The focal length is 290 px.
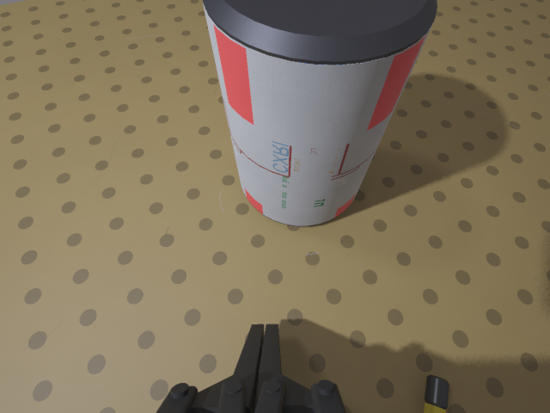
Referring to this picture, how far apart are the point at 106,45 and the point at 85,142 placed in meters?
0.105

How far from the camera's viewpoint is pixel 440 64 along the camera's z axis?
238mm

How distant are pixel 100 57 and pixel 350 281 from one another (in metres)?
0.257

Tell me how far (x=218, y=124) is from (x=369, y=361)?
17.1cm

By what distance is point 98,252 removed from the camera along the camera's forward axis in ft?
0.539

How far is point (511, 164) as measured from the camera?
18.8cm

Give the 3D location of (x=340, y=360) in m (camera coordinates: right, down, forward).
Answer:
(0.031, 0.072, 0.136)

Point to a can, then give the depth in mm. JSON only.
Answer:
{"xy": [311, 94], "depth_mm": 85}

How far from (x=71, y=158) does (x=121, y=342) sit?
0.123 meters

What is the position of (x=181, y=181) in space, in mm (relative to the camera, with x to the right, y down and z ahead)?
(-57, -16, 186)

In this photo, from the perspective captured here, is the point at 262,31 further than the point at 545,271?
No

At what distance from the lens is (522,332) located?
0.460 feet

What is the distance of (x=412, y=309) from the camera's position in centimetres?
14.6

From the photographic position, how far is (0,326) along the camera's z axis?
14.7 cm

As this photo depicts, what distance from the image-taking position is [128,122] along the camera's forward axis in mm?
209

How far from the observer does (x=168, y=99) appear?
22.0 centimetres
